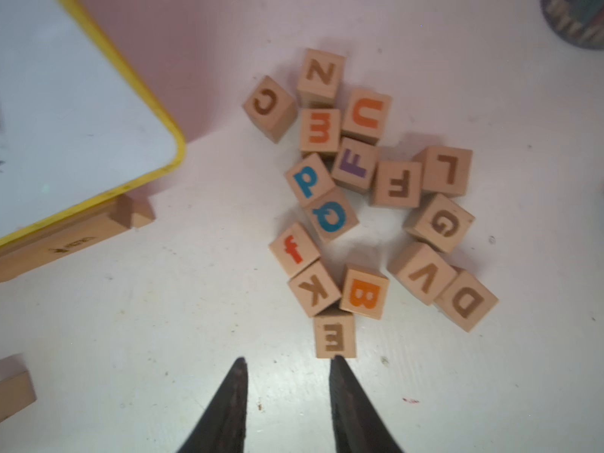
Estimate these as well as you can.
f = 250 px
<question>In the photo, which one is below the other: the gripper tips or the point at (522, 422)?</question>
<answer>the point at (522, 422)</answer>
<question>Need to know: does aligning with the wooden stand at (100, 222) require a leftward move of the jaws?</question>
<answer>yes</answer>
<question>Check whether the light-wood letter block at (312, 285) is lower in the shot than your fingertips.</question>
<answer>no</answer>
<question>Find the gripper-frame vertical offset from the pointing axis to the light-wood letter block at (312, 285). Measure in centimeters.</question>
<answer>down: 3.5 cm</answer>
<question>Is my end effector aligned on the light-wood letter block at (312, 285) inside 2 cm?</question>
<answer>no</answer>
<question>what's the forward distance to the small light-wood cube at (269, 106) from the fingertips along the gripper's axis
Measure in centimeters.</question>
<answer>15.4 cm</answer>
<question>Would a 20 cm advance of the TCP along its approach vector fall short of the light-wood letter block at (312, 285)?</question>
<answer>no</answer>
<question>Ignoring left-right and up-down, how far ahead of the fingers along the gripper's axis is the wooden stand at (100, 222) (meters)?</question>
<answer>0.101 m</answer>
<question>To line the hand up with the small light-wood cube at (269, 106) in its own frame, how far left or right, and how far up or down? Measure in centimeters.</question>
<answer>left: 2.0 cm; up: 7.7 cm</answer>
